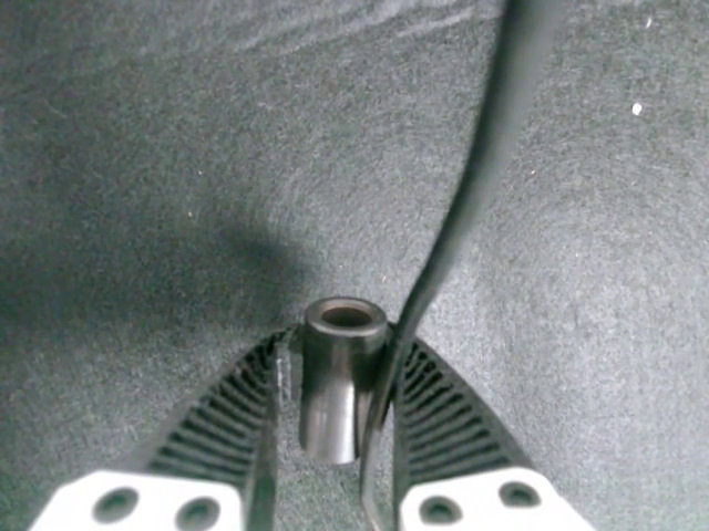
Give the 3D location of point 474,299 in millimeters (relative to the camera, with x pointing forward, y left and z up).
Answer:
(171, -43, -14)

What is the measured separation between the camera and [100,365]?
171 mm

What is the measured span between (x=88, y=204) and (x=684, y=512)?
9.11 inches

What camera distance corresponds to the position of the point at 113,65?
163mm

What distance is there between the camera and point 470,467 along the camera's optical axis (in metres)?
0.085

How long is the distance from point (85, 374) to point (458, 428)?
0.134 metres

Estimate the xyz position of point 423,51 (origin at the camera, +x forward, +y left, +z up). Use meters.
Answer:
(0.163, -0.024, 0.067)

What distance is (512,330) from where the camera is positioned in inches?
6.75

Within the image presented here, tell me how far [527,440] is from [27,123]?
0.650ft

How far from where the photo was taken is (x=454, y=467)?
8.5 centimetres

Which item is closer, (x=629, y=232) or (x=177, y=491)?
(x=177, y=491)

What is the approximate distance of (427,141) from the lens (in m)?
0.165

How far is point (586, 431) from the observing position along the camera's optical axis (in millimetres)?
174

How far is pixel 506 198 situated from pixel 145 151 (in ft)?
0.392

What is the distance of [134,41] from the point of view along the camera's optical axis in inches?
6.39

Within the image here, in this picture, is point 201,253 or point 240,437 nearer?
point 240,437

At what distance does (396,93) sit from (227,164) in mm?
60

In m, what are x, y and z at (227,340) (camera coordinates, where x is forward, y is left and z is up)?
(0.170, 0.041, -0.028)

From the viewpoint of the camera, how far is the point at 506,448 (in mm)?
87

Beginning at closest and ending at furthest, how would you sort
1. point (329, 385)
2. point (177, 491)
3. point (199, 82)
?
point (177, 491)
point (329, 385)
point (199, 82)

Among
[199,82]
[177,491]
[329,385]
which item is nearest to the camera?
[177,491]

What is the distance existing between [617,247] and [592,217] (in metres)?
0.013
